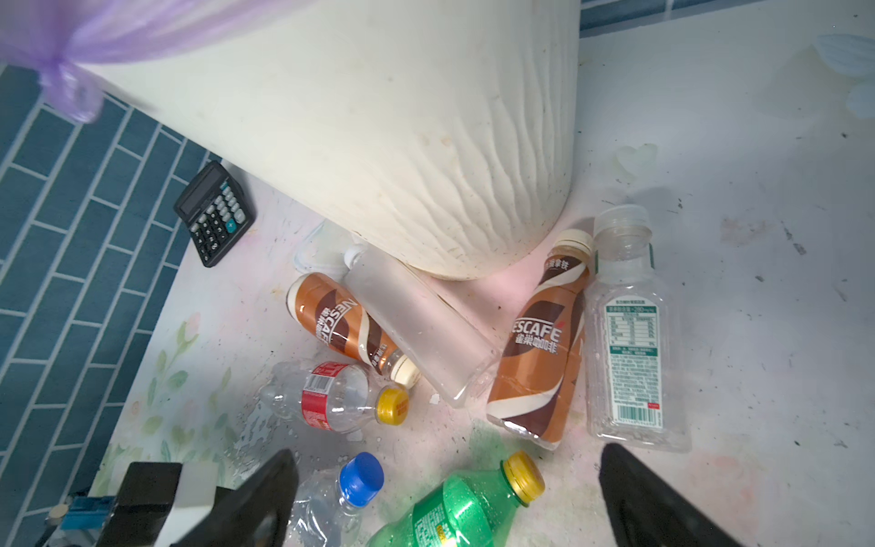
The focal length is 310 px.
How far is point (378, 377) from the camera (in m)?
0.306
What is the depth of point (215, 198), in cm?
54.2
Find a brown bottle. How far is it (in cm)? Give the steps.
Pixel: (326, 308)
Edges: (293, 283), (417, 380)
Span in the image = √((417 - 293)² + (380 - 283)²) = 157 px
Real span ≈ 16.8 cm
Distance = focal length × real span / span in the image = 310 × 16.8 / 157 = 33.2 cm
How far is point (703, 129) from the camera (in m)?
0.280
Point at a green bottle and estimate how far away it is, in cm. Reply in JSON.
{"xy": [466, 513], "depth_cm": 21.8}
